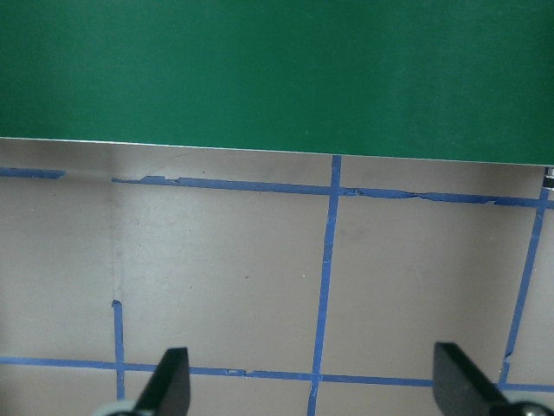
### Could you estimate how far the spot at pixel column 140, row 43 is from the camera (centimeters)? Answer in a sentence.
The distance from the camera to the spot at pixel column 140, row 43 is 35.3 centimetres.

### depth of the spot at pixel column 139, row 211
(Unit: centimeters) Answer in a sentence.
Seen from the camera, the spot at pixel column 139, row 211 lies at a depth of 45.9 centimetres.

### Can you estimate how far the spot at pixel column 169, row 84 is from the spot at pixel column 139, row 211 (centimeters)? Answer in a sentence.
The distance from the spot at pixel column 139, row 211 to the spot at pixel column 169, row 84 is 16.2 centimetres.

### The spot at pixel column 306, row 150 vs the spot at pixel column 310, row 179: is the first one farther from the camera? Answer yes or no.
No.

### what depth is the spot at pixel column 46, row 63 at
(Unit: centimeters) Answer in a sentence.
The distance between the camera and the spot at pixel column 46, row 63 comes out to 35.6 centimetres.

### What is the distance between the camera and the spot at pixel column 169, row 84 (centimeters)? Answer in a sentence.
The picture puts the spot at pixel column 169, row 84 at a depth of 36.0 centimetres.

